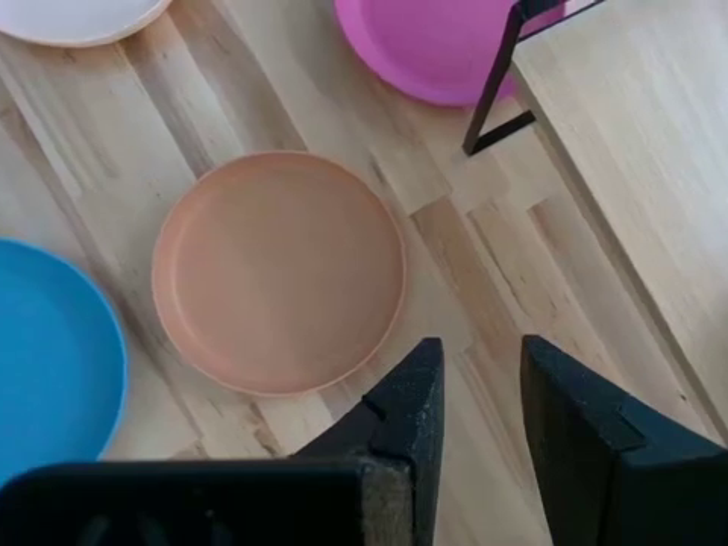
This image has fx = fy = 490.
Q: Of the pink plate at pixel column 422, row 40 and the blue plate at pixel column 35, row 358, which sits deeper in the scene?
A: the pink plate
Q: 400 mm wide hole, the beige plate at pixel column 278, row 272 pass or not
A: yes
